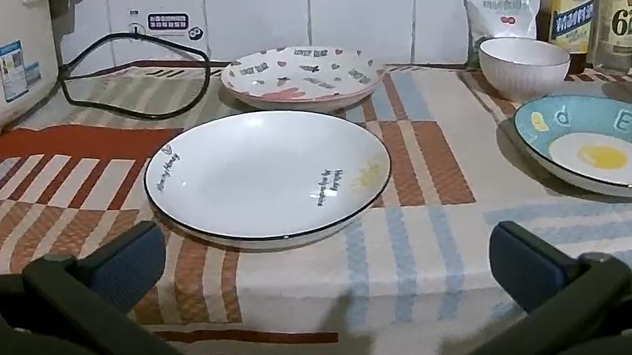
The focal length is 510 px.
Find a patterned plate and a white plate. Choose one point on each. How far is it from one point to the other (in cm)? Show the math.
Patterned plate: at (608, 146), depth ≈ 46.8 cm
White plate: at (273, 180), depth ≈ 43.5 cm
Offset across the image ≈ 34.2 cm
Depth offset = 46.8 - 43.5 = 3.3 cm
Straight-line distance = √(offset across the image² + depth offset²) = √(34.2² + 3.3²) = 34.4 cm
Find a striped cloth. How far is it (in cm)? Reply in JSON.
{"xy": [404, 284], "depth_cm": 33.2}
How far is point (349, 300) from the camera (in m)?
0.33
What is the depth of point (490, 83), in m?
0.61
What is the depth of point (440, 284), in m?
0.33
